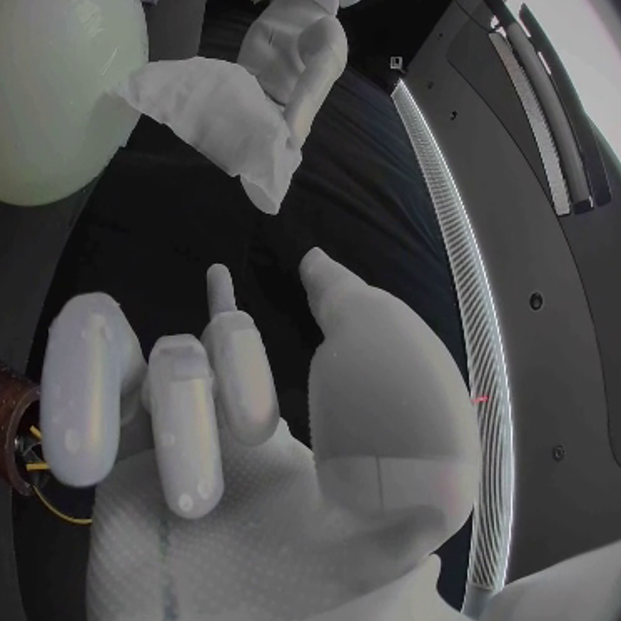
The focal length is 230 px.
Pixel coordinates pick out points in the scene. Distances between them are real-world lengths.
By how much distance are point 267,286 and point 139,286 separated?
1.207 ft

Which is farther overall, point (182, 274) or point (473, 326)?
point (473, 326)

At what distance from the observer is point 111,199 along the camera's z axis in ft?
1.541

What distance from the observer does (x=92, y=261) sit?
1.339 feet

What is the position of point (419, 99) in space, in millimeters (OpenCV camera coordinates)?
(1200, -1752, 1840)

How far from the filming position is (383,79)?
205.7cm

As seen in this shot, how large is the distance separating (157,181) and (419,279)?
127.3 centimetres

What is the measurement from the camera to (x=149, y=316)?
1.516 ft

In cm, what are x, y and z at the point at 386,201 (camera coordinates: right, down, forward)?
(45.4, -50.9, 123.2)

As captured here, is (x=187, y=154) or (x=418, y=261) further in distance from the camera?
(x=418, y=261)

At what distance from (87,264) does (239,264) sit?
1.454 ft

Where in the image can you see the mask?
(221, 116)

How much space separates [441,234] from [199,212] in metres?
1.676

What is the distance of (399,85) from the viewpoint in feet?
6.820

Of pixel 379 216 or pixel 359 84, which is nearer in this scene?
pixel 379 216

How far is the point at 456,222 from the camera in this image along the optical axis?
146.3 centimetres

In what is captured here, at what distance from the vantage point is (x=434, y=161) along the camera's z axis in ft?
5.449

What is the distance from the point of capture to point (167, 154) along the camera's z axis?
60.7 centimetres
